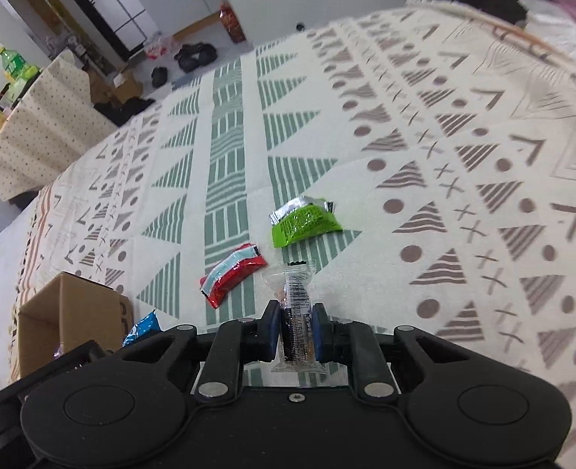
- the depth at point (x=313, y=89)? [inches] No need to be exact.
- 13 inches
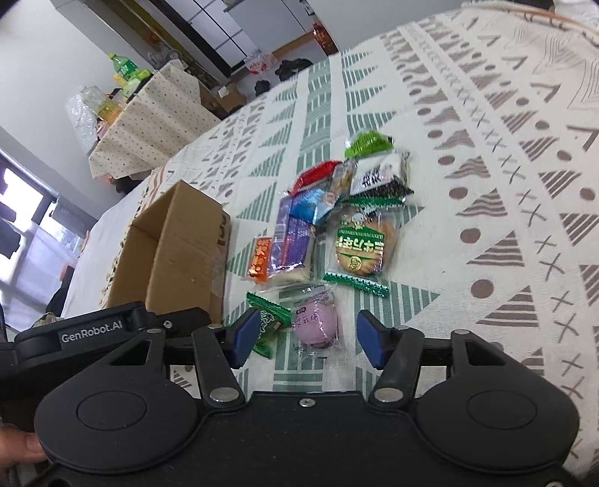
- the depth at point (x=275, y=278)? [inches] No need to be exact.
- 10 inches
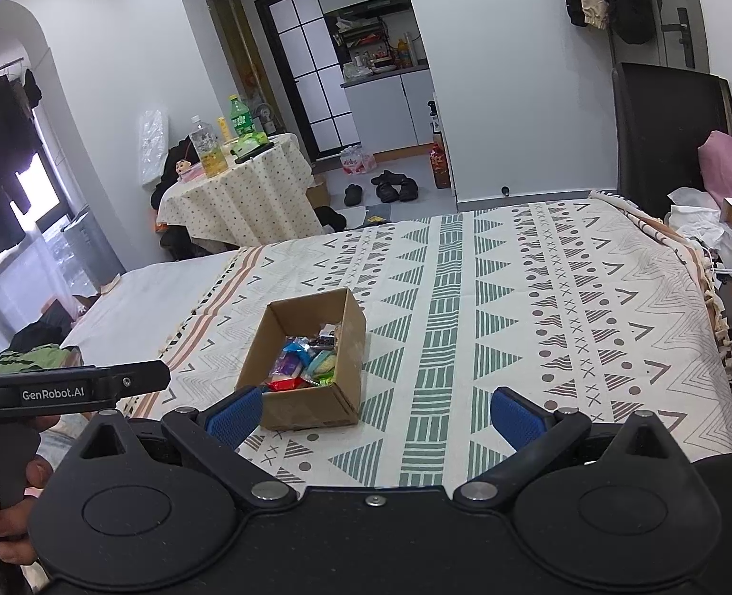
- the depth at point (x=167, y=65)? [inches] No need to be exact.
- 59 inches
